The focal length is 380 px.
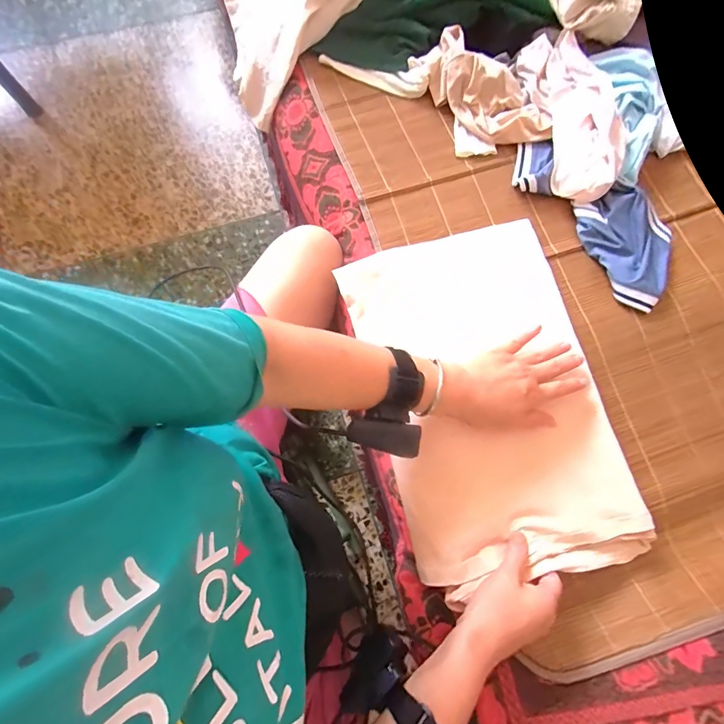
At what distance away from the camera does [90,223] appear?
0.93 metres

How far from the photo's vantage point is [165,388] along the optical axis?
0.761 ft

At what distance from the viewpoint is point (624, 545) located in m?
0.45

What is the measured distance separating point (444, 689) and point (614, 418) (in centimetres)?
36.3

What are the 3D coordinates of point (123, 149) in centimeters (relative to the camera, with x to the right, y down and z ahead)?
(-62.8, -56.0, 100.1)

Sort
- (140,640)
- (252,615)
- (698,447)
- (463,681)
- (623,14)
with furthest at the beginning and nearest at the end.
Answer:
(623,14), (698,447), (463,681), (252,615), (140,640)

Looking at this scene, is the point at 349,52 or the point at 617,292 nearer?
the point at 617,292

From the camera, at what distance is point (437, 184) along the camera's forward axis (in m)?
0.54

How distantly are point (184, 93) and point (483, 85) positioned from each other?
864mm

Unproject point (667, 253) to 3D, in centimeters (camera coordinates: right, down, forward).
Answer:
(40.6, -14.4, 50.5)

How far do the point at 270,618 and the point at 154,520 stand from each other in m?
0.15

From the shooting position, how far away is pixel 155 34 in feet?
3.49

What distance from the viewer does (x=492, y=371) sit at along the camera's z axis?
0.41 m

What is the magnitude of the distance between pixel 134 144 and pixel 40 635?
1199 mm

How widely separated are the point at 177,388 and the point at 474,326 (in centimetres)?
34.5

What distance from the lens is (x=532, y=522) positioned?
0.43 metres

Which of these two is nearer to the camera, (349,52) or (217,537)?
(217,537)

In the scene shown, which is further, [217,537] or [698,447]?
[698,447]

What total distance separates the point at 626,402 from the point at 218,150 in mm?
1076

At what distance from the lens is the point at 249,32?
23.79 inches

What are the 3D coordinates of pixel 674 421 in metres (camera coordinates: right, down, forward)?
(0.399, 0.076, 0.485)

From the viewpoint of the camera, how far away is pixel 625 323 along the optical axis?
50.5 cm

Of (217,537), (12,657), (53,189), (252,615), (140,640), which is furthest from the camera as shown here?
(53,189)
